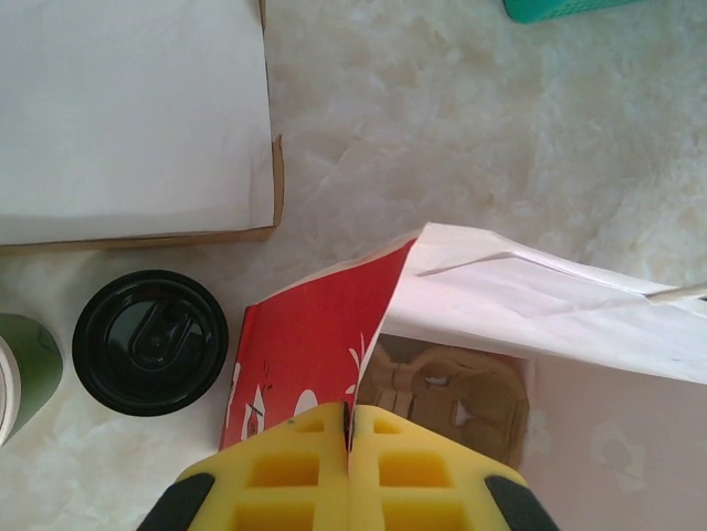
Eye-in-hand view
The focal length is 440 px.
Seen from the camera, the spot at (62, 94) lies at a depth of 264 mm.
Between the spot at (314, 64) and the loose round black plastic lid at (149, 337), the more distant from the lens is the spot at (314, 64).
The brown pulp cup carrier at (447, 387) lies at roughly 313 mm from the camera.
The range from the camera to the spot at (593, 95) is 423 mm.
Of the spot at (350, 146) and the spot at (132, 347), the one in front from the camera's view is the spot at (132, 347).
